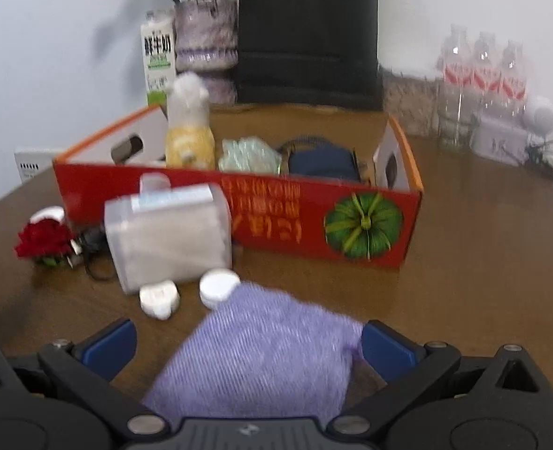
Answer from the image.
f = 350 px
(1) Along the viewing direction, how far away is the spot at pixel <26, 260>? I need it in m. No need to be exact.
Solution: It's 0.27 m away.
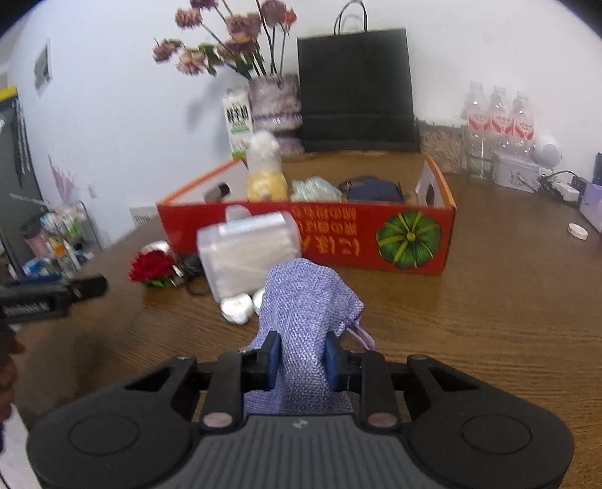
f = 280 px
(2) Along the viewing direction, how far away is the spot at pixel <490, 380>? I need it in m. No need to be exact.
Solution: It's 0.15 m away.
